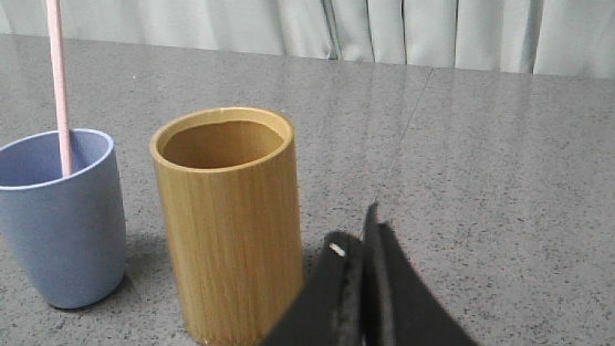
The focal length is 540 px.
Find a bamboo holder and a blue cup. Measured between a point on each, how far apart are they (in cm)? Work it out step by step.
Bamboo holder: at (257, 255), depth ≈ 31.1 cm
Blue cup: at (62, 223), depth ≈ 33.4 cm
Gap across the image ≈ 12.3 cm
Depth gap = 33.4 - 31.1 = 2.3 cm
Straight-line distance = √(gap across the image² + depth gap²) = √(12.3² + 2.3²) = 12.5 cm
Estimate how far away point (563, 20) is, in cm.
72.6
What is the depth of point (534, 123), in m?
0.624
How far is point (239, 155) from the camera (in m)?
0.362
